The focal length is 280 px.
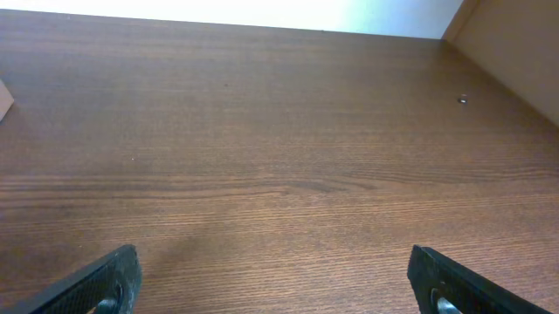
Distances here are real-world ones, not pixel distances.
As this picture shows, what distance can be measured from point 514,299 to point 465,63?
66.9cm

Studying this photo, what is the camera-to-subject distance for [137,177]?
0.273 meters

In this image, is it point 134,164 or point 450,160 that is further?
point 450,160

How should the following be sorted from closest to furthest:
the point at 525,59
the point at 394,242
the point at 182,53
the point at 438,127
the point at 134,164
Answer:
the point at 394,242 < the point at 134,164 < the point at 438,127 < the point at 182,53 < the point at 525,59

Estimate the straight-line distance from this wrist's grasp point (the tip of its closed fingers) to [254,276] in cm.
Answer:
14.3

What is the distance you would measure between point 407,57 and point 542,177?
31.8cm

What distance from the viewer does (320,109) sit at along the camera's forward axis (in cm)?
39.6

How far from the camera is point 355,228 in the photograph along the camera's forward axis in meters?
0.266

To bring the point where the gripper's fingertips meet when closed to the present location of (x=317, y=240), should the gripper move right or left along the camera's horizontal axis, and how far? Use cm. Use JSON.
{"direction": "right", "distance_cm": 3.6}

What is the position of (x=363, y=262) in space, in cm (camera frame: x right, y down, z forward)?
(7.5, 9.1, 24.3)

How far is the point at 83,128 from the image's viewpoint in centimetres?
30.9

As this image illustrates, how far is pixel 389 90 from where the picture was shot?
18.18 inches

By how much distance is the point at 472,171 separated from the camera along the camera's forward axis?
0.347 m

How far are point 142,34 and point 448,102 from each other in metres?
0.525

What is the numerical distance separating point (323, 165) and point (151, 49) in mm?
337

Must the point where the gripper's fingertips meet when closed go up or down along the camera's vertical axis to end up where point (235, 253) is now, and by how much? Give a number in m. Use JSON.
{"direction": "down", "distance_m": 0.045}

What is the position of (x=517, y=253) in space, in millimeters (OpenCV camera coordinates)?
(233, 94, 272)

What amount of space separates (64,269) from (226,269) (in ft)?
0.389

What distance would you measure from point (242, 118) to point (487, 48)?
21.68 inches

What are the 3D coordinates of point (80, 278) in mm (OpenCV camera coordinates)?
(-48, 30, 68)

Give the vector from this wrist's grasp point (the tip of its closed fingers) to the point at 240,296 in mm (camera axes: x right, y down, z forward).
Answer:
(-27, 70, 116)

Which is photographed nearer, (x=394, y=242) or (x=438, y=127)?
(x=394, y=242)

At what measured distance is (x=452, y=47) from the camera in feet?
2.108

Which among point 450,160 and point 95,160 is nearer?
point 95,160

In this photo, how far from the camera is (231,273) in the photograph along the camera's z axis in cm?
22.2

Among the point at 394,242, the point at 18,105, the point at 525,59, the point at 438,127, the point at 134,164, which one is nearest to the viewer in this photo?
the point at 394,242

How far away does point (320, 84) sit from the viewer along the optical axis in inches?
17.54
